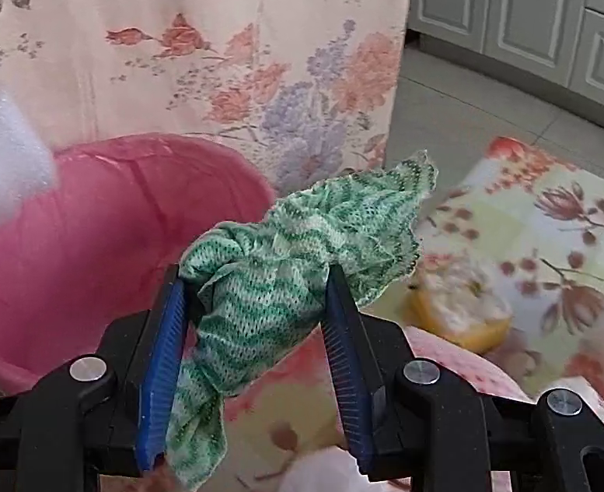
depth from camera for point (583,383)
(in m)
0.255m
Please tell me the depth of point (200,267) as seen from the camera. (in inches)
4.8in
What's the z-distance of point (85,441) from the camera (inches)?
2.6in
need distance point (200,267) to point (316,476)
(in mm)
143mm
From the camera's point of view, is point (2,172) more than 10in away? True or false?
False
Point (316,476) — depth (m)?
0.213m
